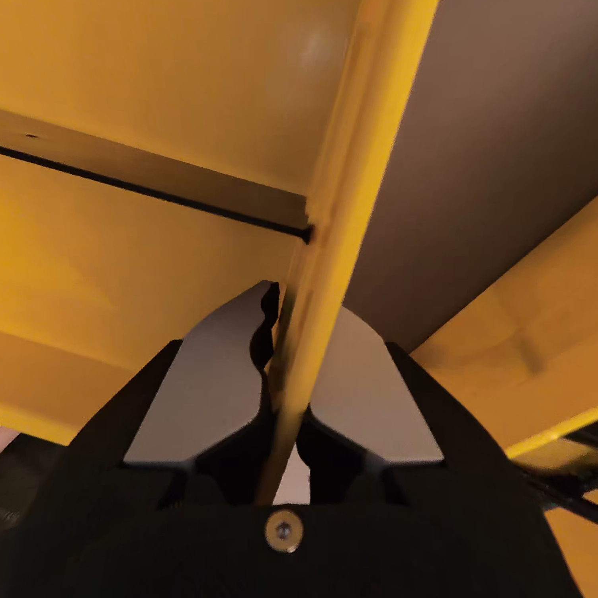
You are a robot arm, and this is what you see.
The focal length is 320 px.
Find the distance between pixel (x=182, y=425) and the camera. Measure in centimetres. 7.0 centimetres
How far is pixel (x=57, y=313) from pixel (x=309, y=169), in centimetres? 17.2 centimetres
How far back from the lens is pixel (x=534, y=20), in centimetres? 12.6 centimetres
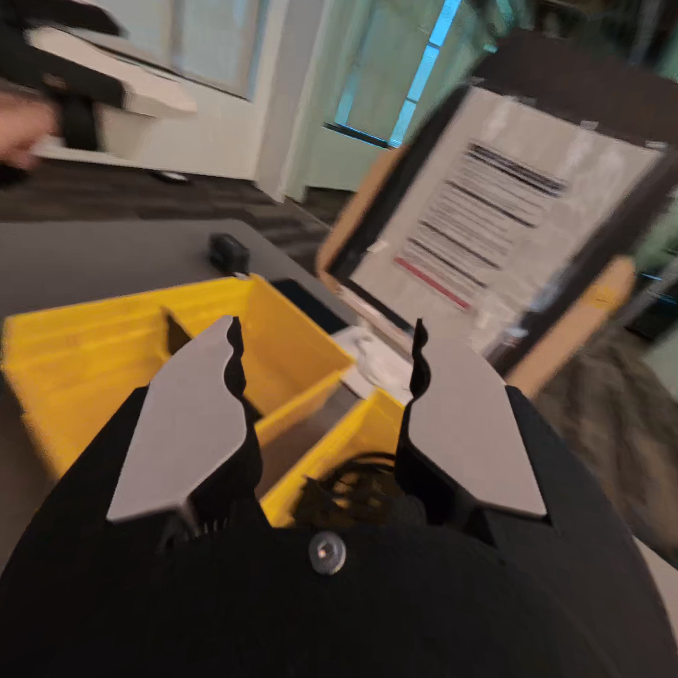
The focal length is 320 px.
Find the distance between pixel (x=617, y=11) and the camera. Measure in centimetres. 362.2 centimetres
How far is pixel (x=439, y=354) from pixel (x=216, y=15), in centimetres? 352.7 centimetres
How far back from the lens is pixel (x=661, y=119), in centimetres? 35.8 centimetres
